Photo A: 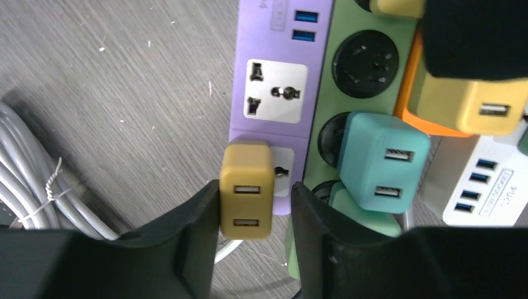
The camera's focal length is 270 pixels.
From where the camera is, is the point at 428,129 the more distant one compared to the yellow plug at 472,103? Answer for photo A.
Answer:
Yes.
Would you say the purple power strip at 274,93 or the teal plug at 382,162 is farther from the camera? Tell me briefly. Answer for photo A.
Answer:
The purple power strip, I'd say.
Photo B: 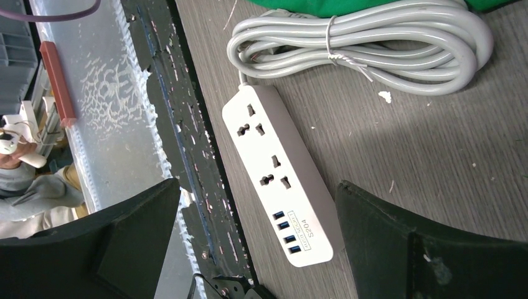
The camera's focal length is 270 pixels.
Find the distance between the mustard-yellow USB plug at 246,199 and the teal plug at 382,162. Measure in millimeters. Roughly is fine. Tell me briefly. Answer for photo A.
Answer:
roughly 63 mm
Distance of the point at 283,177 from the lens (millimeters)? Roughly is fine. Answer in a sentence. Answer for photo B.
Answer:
That's 220 mm.
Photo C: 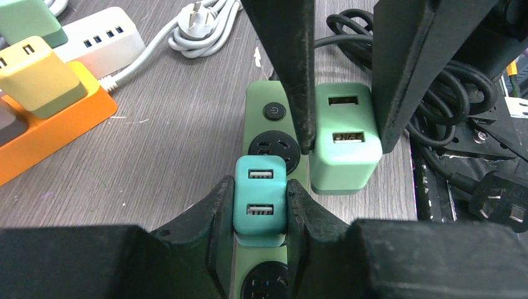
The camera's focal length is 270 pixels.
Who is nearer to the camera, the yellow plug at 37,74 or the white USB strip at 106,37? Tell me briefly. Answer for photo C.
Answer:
Going with the yellow plug.
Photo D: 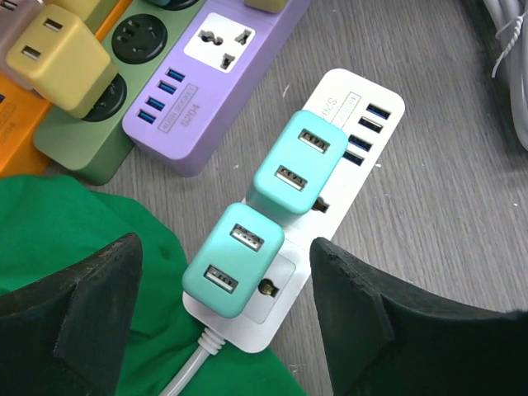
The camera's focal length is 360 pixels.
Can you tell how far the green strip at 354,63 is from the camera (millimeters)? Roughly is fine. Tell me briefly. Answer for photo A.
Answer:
147 mm from the camera.
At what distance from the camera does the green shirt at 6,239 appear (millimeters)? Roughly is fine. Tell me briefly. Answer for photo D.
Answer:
183 mm from the camera.
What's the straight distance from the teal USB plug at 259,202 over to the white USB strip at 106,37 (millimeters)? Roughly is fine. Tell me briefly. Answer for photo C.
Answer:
~232 mm
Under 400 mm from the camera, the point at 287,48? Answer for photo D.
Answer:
Yes.
